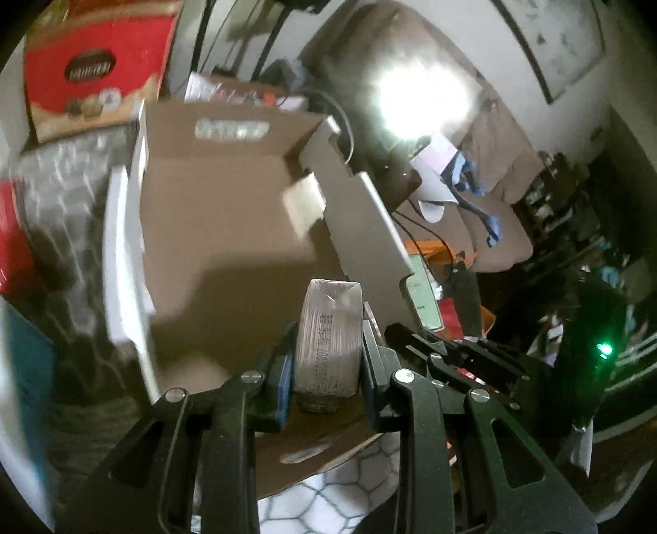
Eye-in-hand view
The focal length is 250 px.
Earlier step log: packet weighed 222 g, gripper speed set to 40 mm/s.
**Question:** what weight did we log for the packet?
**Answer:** The packet was logged at 222 g.

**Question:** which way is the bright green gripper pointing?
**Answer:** The gripper is black, not bright green, and it points up the image toward the open box.

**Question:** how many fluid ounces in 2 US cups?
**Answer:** 2 US cups is 16 US fluid ounces.

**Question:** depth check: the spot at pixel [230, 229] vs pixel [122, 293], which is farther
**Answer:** the spot at pixel [230, 229]

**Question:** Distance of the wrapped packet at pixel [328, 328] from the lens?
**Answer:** 10 centimeters

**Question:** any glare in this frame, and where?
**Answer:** Yes, a bright glare at upper right.

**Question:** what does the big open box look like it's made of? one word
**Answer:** Cardboard

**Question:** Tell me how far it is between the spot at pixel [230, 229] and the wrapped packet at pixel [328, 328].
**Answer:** 13 centimeters

